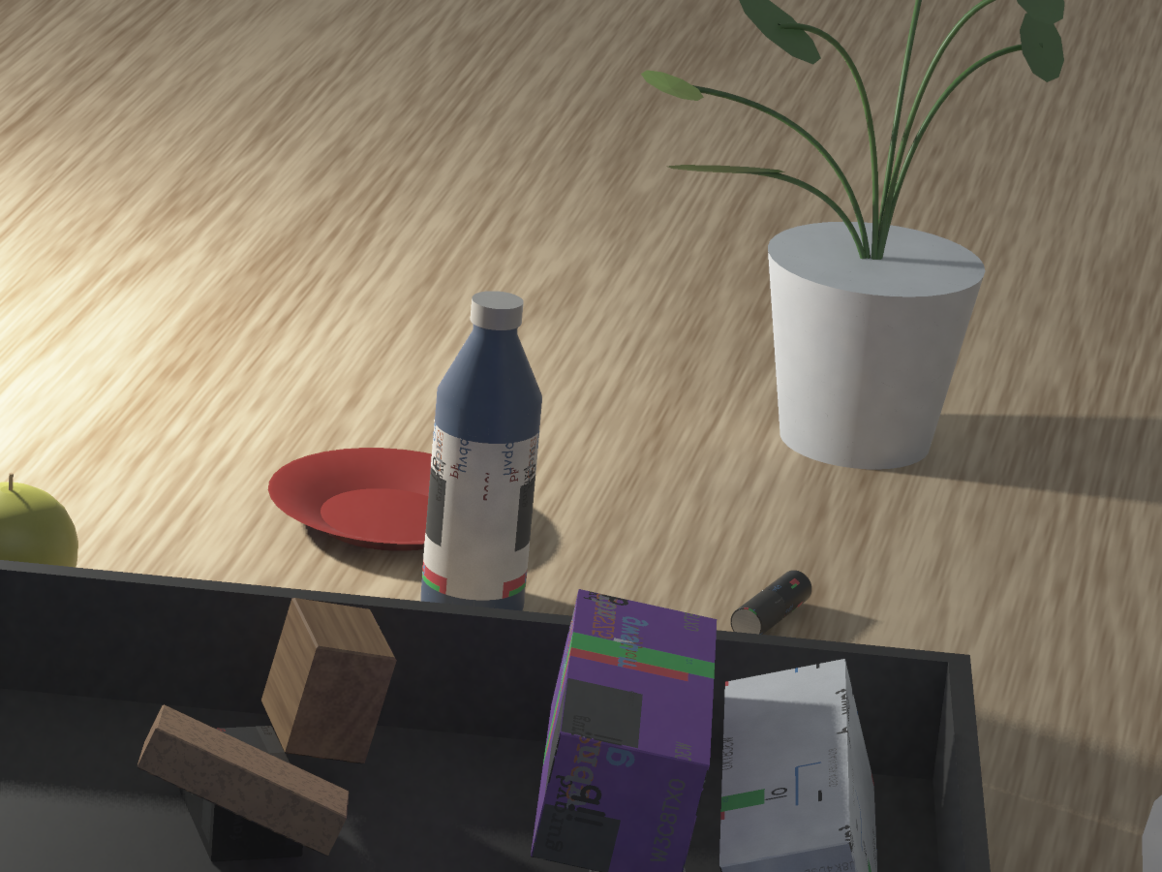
Could you check if the plate @ (359, 495) is closer to the camera than 200 cm? Write 1 for yes and 0 for no. Answer: 0
Could you check if the block @ (328, 680) is closer to the camera than 100 cm? Write 1 for yes and 0 for no. Answer: 0
Could you check if the bottle @ (483, 465) is closer to the camera than 500 cm? Write 1 for yes and 0 for no. Answer: 1
